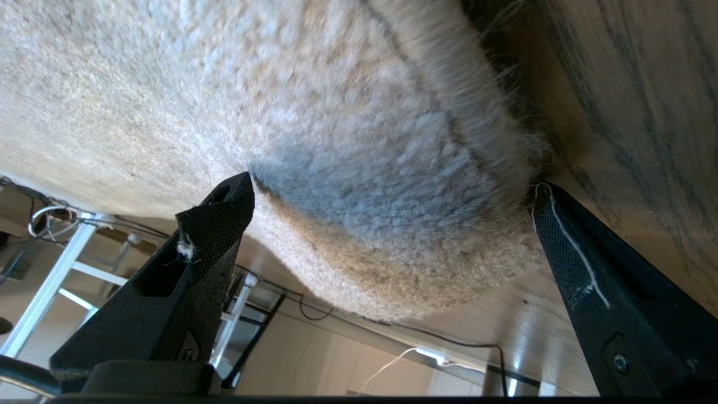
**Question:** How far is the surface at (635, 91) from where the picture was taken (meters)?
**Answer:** Its depth is about 0.076 m.

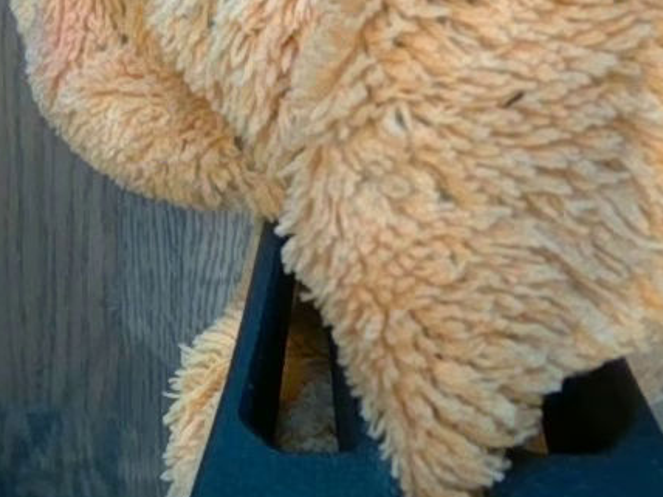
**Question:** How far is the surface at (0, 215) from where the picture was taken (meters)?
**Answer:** Its depth is about 0.444 m.

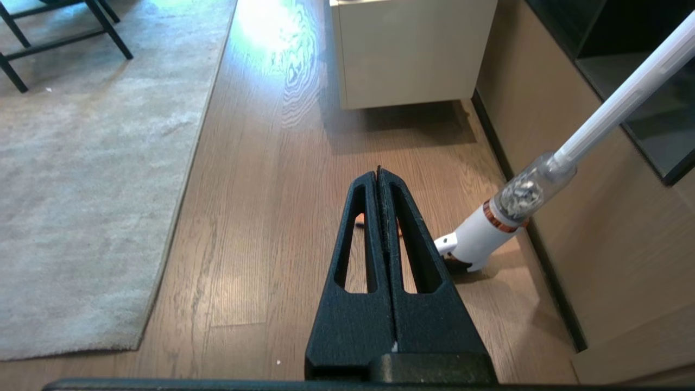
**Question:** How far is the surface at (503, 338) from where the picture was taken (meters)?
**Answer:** Its depth is about 0.710 m.

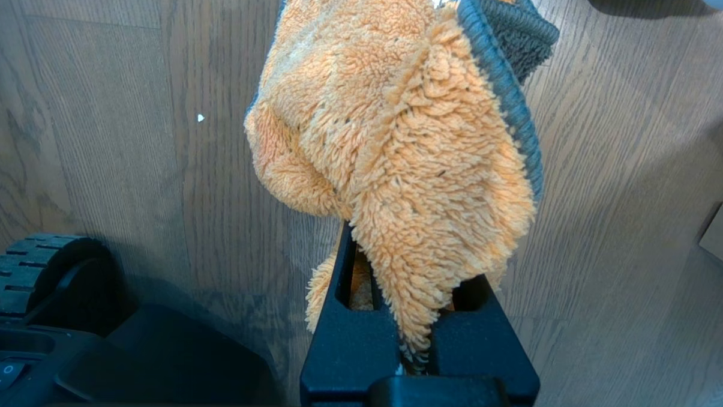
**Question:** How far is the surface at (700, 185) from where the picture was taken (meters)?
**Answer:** Its depth is about 0.429 m.

